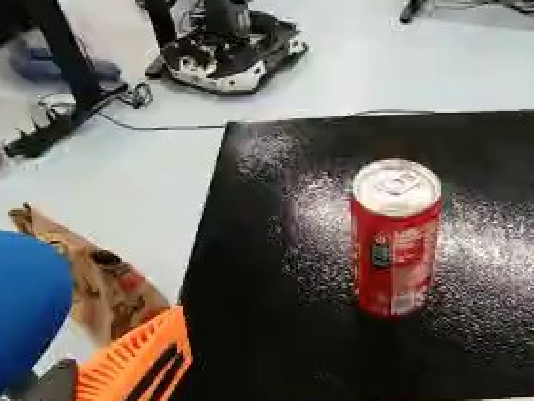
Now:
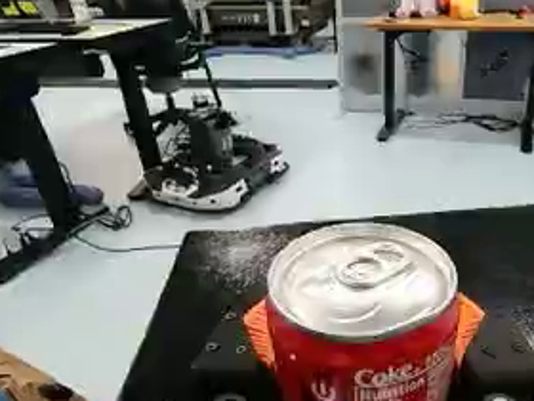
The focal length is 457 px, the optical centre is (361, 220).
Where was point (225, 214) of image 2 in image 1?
[245, 97]
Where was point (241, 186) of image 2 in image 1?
[259, 67]
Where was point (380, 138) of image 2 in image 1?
[403, 19]
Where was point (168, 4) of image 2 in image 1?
out of view
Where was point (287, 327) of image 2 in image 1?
moved
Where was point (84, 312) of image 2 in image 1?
[115, 187]
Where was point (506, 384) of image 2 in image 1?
moved
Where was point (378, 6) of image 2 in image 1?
out of view
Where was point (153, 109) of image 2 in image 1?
out of view
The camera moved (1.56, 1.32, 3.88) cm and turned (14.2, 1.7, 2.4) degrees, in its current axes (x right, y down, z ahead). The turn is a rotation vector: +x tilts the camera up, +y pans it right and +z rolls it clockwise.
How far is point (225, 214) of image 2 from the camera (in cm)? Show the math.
In image 1: (245, 97)
Lens distortion: small
Corrected for the turn = (245, 97) rotated by (-14.2, -1.7, -2.4) degrees = (232, 218)
Disparity in x = 232 - 225 = 7 px, too small to triangulate
Depth ~ 213.2 cm
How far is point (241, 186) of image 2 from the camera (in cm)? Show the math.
In image 1: (259, 67)
Lens distortion: small
Corrected for the turn = (259, 67) rotated by (-14.2, -1.7, -2.4) degrees = (246, 189)
Disparity in x = 246 - 241 = 5 px, too small to triangulate
Depth ~ 215.9 cm
